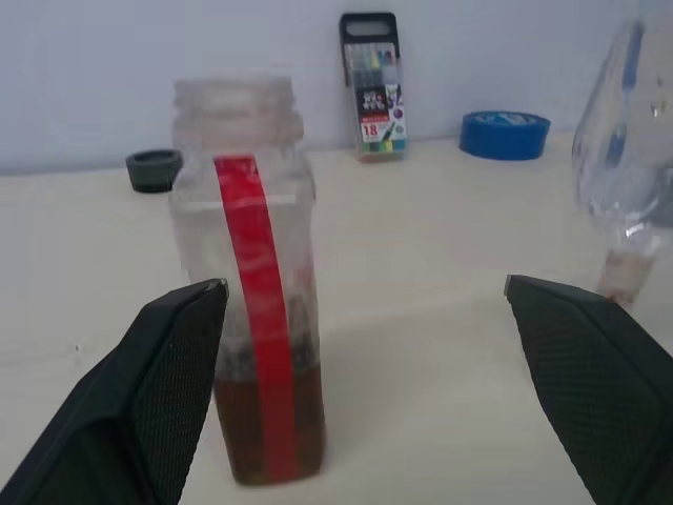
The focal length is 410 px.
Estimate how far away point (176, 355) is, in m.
0.07
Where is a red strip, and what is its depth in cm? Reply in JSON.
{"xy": [244, 199], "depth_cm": 11.5}
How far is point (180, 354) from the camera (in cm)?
7.3
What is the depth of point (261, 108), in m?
0.13
